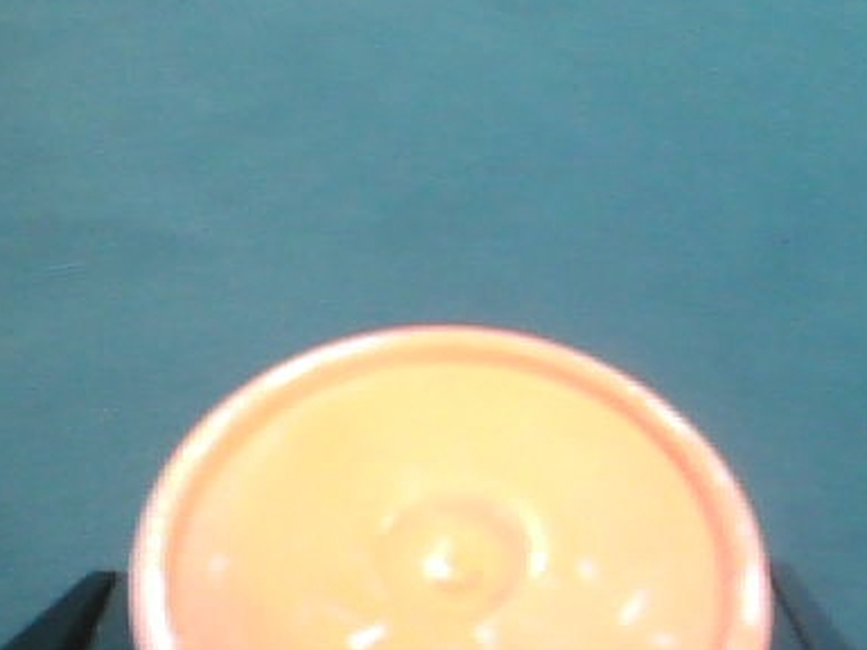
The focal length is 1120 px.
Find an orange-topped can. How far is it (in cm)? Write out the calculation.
Pixel: (450, 576)
Edges: (134, 620), (768, 620)
Size in the image = 768 − 134 = 634 px
True size ≈ 4.8 cm
Distance from the camera = focal length × true size ÷ size in the image = 1120 × 4.8 ÷ 634 = 8.5 cm
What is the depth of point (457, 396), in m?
0.098
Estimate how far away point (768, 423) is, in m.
0.540
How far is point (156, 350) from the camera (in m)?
0.549
